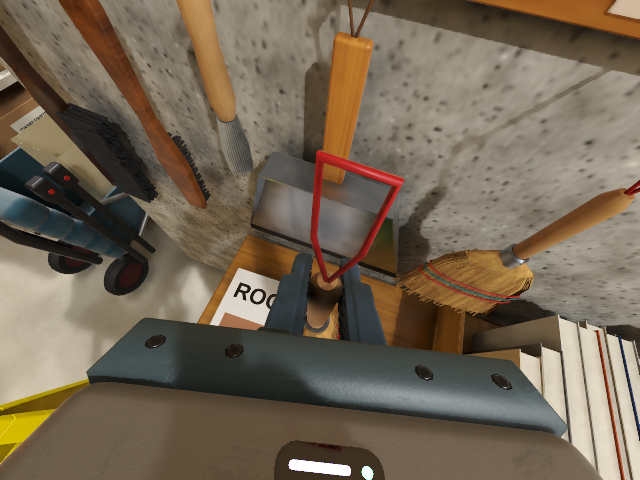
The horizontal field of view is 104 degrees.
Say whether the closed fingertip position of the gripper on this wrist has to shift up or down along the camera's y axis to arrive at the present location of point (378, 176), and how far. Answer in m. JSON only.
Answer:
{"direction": "up", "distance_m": 0.032}

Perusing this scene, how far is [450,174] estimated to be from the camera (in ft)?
1.051

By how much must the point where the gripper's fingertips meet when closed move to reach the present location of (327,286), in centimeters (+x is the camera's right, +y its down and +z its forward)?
(0.0, 0.3, -4.3)

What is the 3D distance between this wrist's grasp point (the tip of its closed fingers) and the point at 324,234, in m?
0.337

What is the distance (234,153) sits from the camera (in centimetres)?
30.8

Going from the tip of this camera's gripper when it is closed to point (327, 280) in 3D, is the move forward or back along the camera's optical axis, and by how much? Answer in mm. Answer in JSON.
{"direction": "back", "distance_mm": 43}

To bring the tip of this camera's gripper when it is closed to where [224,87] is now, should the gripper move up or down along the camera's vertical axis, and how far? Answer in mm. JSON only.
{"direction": "up", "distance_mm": 165}

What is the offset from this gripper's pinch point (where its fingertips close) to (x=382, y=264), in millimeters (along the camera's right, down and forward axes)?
(126, 32, 357)

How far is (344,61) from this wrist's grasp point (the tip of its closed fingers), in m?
0.175

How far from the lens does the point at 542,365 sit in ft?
1.097

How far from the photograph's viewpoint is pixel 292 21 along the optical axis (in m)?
0.238

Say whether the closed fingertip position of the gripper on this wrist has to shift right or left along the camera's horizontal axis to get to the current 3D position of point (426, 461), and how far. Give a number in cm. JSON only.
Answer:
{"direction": "right", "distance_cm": 1.7}

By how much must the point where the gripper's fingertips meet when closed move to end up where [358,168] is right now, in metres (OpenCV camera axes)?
(0.005, -0.034, -0.109)

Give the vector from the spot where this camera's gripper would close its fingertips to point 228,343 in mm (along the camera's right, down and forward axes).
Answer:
(-28, 9, -95)

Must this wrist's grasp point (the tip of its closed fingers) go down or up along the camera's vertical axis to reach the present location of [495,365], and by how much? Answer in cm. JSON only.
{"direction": "down", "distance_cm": 1.7}

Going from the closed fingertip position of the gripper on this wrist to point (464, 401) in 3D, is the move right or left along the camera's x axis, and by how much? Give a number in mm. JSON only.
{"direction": "right", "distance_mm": 31}

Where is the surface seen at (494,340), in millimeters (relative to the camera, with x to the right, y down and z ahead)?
(342, 197, 493)

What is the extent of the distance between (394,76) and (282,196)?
25.0 centimetres

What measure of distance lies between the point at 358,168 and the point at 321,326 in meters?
0.167
